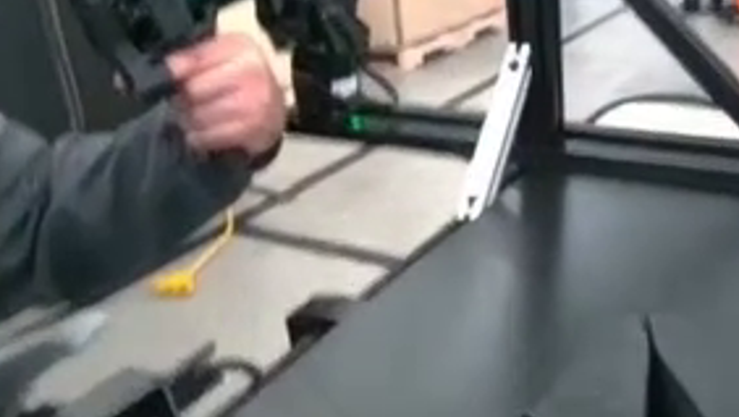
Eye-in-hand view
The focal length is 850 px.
does the spot at pixel (9, 271) exceed 200 cm in distance from the camera
Return a boolean.
False
Between the spot at pixel (334, 308) and the spot at pixel (370, 179), how much farther out is the latter? Give it in centimeters. Answer in a sentence.
The range offset of the spot at pixel (370, 179) beyond the spot at pixel (334, 308) is 263.0 cm.
In the actual world, the spot at pixel (486, 386) is how far from the spot at pixel (9, 271)? Give it in centimeters. Answer in a sentence.
The straight-line distance between the spot at pixel (486, 386) and the spot at pixel (9, 271) is 63.3 cm.
Looking at this photo, is the spot at pixel (486, 386) farther from the camera than the spot at pixel (352, 242)? Return a boolean.
False
